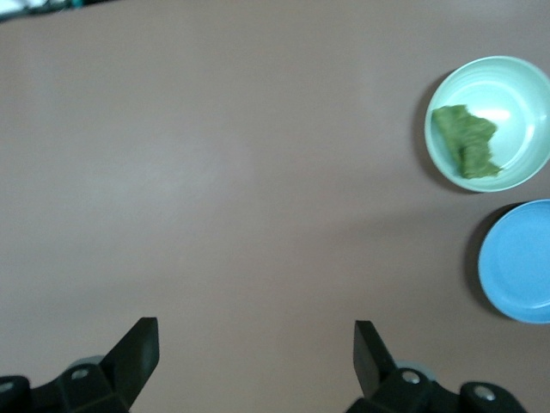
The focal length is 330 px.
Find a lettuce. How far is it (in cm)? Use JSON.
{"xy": [464, 140], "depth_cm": 50.1}
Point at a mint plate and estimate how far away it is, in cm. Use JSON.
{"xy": [520, 90], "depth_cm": 51.0}
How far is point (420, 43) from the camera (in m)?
0.510
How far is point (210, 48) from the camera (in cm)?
51.8
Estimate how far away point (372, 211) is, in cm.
53.7
